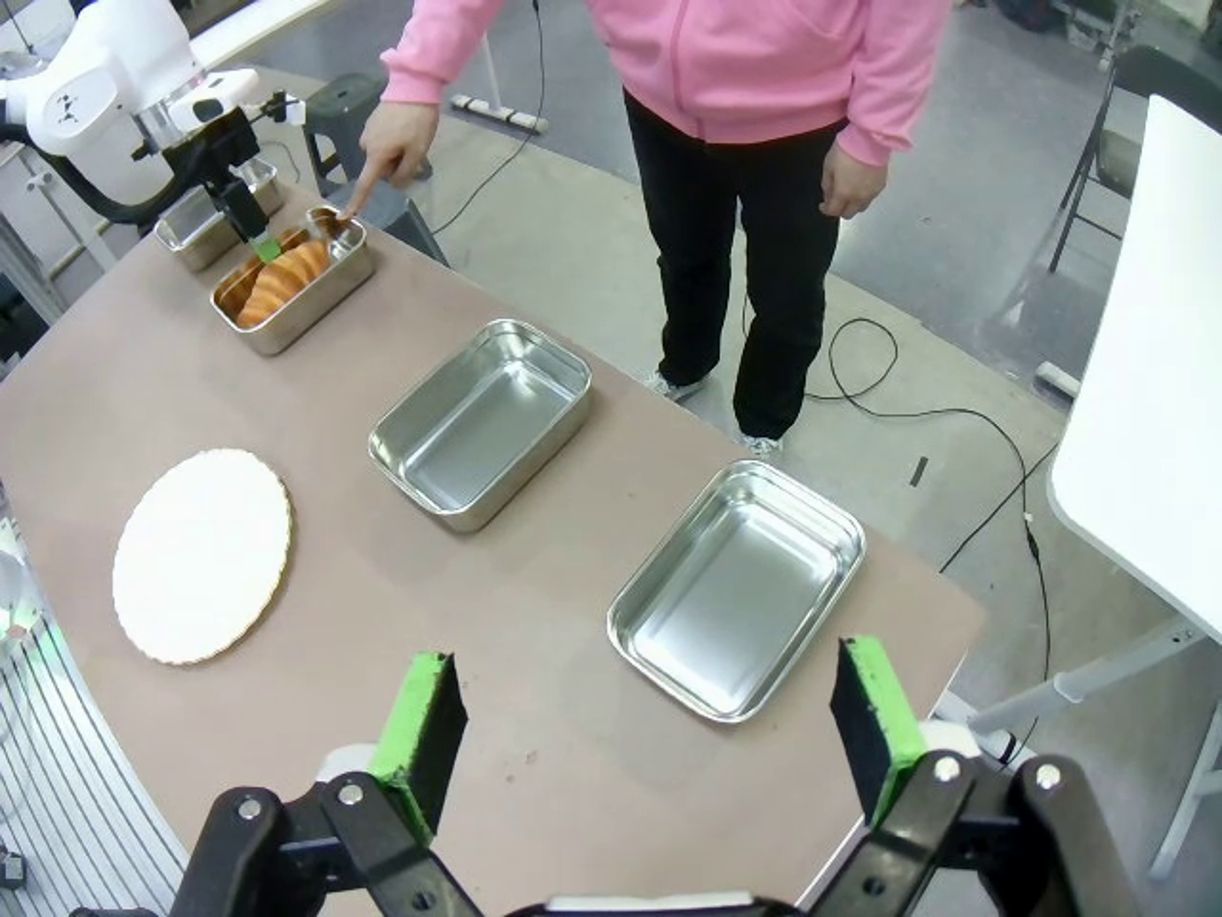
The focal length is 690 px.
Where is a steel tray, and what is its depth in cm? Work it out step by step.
Position in the image: (732, 597)
Edges: (669, 537), (808, 641)
Apparent size = sqrt((808 - 669)^2 + (641 - 537)^2) = 174 px
Real size: about 13.3 cm
Distance = focal length * real size / apparent size = 690 * 13.3 / 174 = 52.7 cm
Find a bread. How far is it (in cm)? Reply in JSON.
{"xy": [281, 277], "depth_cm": 71.5}
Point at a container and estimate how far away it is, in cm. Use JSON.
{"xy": [350, 268], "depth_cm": 71.4}
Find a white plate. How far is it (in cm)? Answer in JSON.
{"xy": [201, 554], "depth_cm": 58.6}
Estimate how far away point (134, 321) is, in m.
0.781
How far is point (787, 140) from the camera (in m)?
0.811
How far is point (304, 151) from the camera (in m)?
2.569
